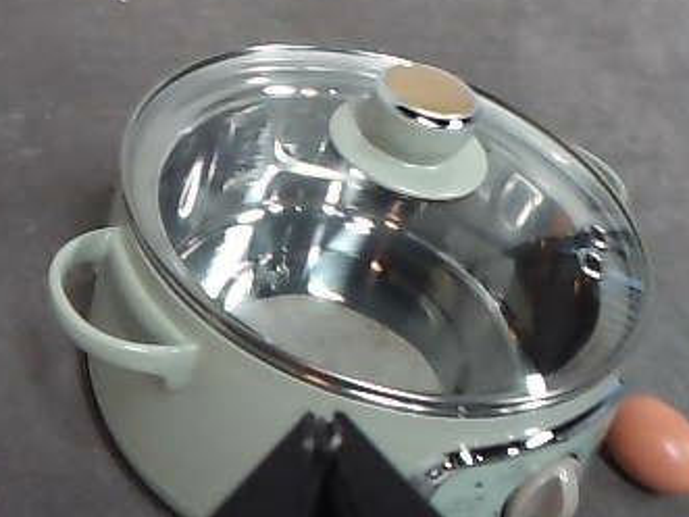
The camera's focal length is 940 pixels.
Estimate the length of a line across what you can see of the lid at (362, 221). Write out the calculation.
Real size ≈ 23.2 cm
Endpoints: (126, 142), (637, 313)
Size in the image = √((637 - 126)² + (313 - 142)²) = 539 px
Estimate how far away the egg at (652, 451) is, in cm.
49.9
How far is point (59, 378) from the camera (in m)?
0.478
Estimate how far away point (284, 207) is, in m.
0.515
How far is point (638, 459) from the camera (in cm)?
50.5
